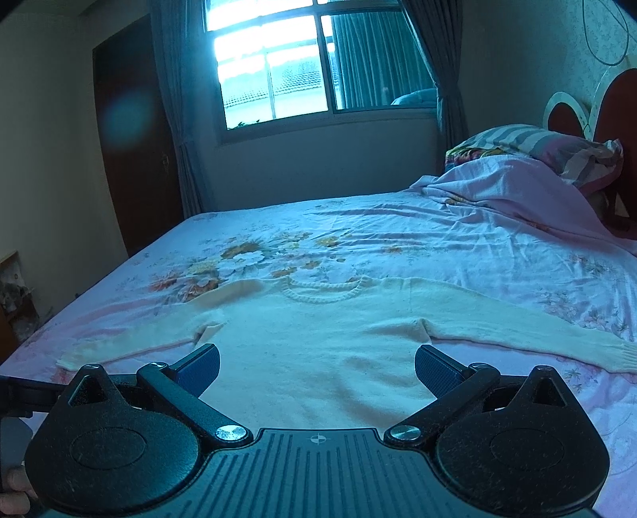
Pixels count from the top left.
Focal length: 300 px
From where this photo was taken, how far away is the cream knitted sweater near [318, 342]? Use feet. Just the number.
1.4

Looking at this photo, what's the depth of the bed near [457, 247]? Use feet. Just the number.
2.2

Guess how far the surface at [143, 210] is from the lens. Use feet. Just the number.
7.4

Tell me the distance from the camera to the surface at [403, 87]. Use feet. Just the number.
6.2

